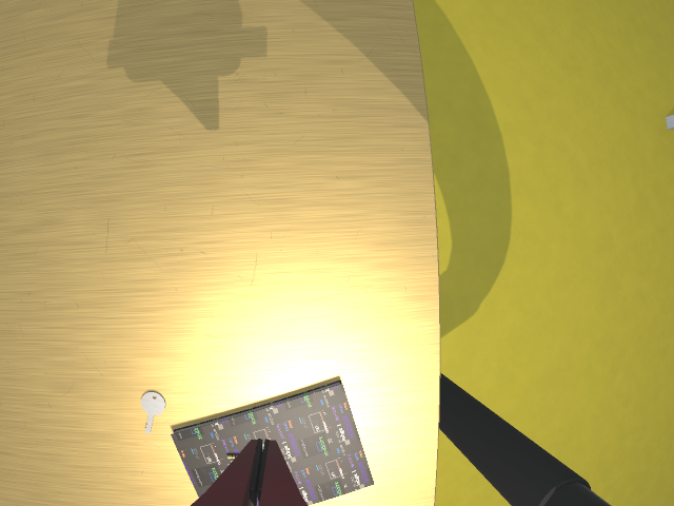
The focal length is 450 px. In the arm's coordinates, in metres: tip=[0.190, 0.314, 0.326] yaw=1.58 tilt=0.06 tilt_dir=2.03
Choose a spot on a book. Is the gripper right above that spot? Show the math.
Book: pixel (300, 434)
Spot straight below the gripper: (267, 317)
Offset right in the image ≈ 0.031 m
Offset up in the image ≈ -0.116 m
Image right, in the arm's axes = (cos(yaw), sin(yaw)) = (cos(1.58), sin(1.58)) = (-0.009, 1.000)
Image up, in the arm's axes = (-sin(yaw), cos(yaw)) = (-1.000, -0.009)
Move = offset right × image right + offset up × image up = 0.031 × (-0.009, 1.000) + (-0.116) × (-1.000, -0.009) = (0.116, 0.032) m
Target = tip + move = (0.190, 0.314) + (0.116, 0.032) = (0.306, 0.346) m
Length of the move = √(0.116² + 0.032²) = 0.120 m
Lined up (within 0.02 m)? 0.120 ≥ 0.02, so no
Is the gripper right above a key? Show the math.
Key: pixel (152, 407)
Spot straight below the gripper: (267, 317)
Offset right in the image ≈ -0.117 m
Offset up in the image ≈ -0.093 m
Image right, in the arm's axes = (cos(yaw), sin(yaw)) = (cos(1.58), sin(1.58)) = (-0.009, 1.000)
Image up, in the arm's axes = (-sin(yaw), cos(yaw)) = (-1.000, -0.009)
Move = offset right × image right + offset up × image up = -0.117 × (-0.009, 1.000) + (-0.093) × (-1.000, -0.009) = (0.094, -0.116) m
Target = tip + move = (0.190, 0.314) + (0.094, -0.116) = (0.284, 0.198) m
Length of the move = √(0.094² + (-0.116)²) = 0.149 m
Lined up (within 0.02 m)? 0.149 ≥ 0.02, so no
